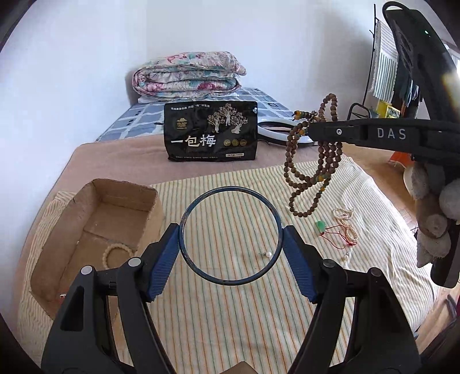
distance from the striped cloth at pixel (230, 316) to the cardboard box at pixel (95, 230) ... 10.8 inches
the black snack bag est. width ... 6.0 inches
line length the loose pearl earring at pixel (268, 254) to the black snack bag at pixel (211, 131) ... 12.4 inches
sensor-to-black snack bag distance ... 17.0 inches
